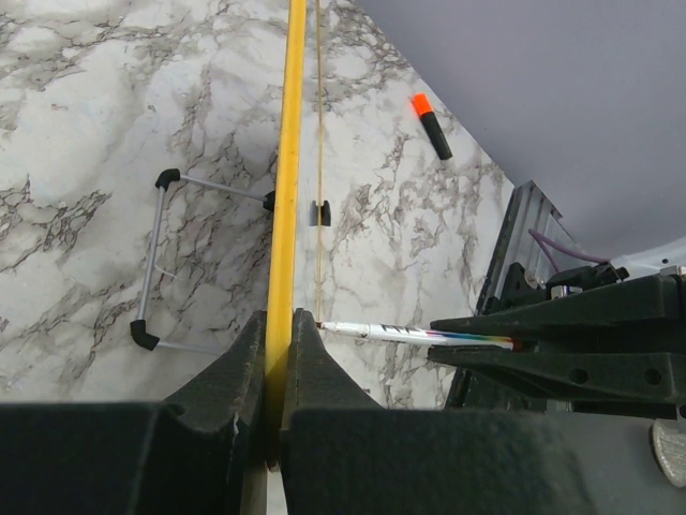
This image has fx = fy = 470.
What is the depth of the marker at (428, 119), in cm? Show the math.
Real span: about 11.0 cm
Edge pixels: (417, 94), (447, 159)
Span in pixels = sqrt((447 - 417)^2 + (159 - 94)^2) = 72 px
Distance from the camera = focal length * real span / span in pixels = 470 * 11.0 / 72 = 71.8 cm
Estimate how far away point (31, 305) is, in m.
0.306
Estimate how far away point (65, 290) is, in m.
0.321
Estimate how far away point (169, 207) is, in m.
0.393
